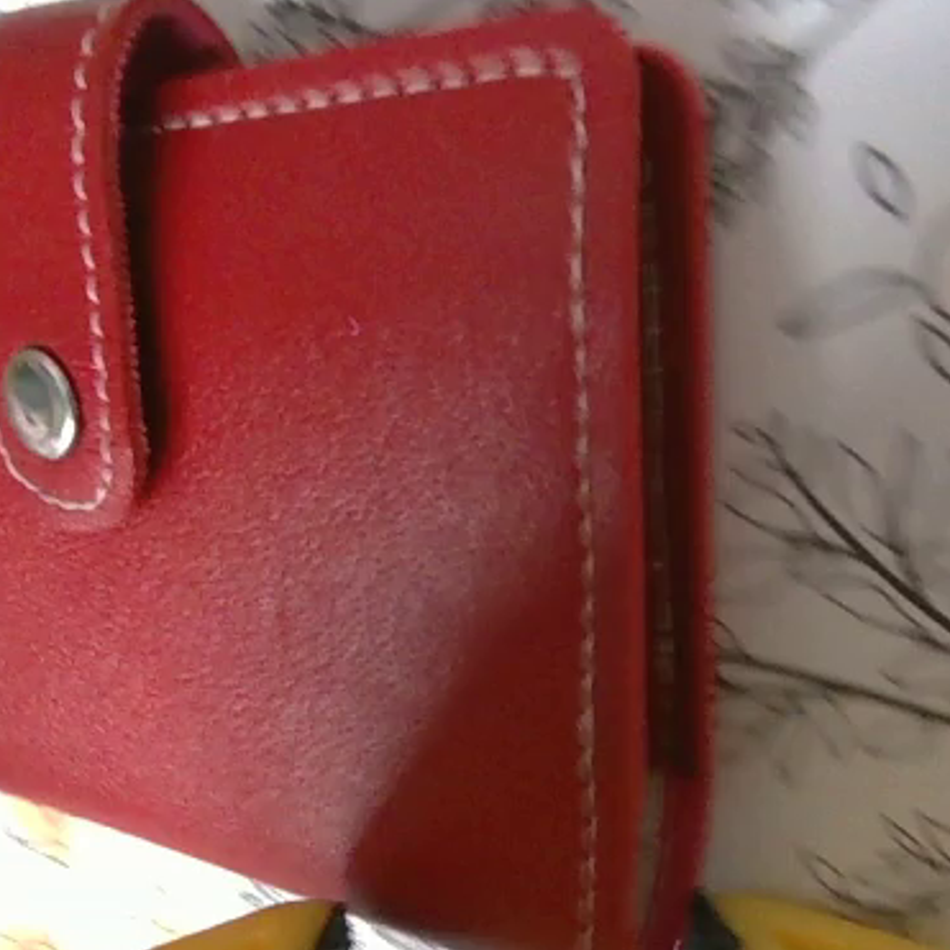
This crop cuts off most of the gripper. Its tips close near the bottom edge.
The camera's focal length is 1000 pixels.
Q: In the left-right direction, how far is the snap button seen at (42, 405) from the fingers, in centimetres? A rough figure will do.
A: 4 cm to the left
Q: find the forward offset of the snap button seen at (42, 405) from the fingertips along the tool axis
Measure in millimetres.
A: 15 mm
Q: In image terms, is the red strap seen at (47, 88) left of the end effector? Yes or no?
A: yes
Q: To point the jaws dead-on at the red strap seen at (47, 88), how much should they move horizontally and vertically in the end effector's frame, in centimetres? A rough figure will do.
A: 4 cm to the left, 7 cm up
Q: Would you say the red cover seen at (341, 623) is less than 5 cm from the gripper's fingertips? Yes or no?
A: yes
